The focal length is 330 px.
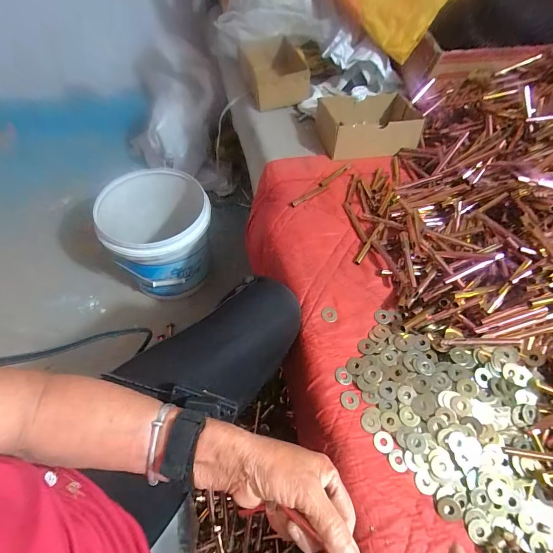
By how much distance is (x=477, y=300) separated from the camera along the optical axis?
0.430m

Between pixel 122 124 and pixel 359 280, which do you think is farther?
pixel 122 124

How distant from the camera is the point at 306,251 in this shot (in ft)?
1.660

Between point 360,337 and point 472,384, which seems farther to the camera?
point 360,337

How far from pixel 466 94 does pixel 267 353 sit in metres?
0.690

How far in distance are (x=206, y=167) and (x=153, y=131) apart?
197 millimetres

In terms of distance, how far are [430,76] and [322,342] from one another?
64.6 cm

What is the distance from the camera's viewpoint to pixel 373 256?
514 millimetres

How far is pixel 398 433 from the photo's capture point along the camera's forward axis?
0.372 m

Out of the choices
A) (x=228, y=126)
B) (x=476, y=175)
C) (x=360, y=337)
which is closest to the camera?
(x=360, y=337)

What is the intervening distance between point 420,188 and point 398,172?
0.083 metres

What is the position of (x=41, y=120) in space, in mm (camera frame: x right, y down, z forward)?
(-921, -612, 1303)

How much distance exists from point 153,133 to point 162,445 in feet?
3.271

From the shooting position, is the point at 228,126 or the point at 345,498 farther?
the point at 228,126

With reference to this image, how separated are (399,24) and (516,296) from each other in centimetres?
60.1

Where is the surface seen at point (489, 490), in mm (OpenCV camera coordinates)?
(216, 218, 339)

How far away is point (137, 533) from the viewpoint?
12.63 inches

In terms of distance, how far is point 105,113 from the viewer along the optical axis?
128.0cm

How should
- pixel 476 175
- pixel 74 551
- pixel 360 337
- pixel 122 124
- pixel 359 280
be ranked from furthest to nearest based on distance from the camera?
1. pixel 122 124
2. pixel 476 175
3. pixel 359 280
4. pixel 360 337
5. pixel 74 551

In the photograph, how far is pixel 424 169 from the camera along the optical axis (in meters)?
0.637

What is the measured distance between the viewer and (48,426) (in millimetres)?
281

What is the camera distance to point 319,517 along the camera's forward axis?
253mm

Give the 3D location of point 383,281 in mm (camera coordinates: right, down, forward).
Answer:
(157, 8, 491)
